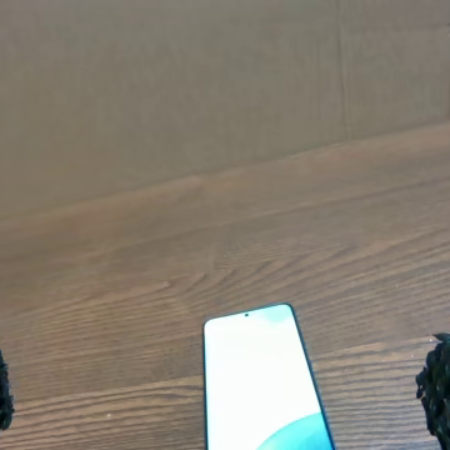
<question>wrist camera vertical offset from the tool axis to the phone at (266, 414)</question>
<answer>down by 144 millimetres</answer>
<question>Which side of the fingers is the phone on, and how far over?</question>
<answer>right by 39 millimetres</answer>
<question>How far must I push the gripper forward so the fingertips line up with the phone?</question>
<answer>about 104 millimetres</answer>
